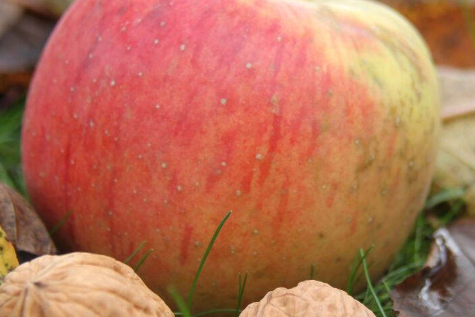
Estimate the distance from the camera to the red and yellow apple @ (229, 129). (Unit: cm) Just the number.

23.4

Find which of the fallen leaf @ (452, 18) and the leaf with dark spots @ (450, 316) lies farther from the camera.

fallen leaf

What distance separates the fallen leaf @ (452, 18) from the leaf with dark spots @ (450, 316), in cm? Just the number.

12.0

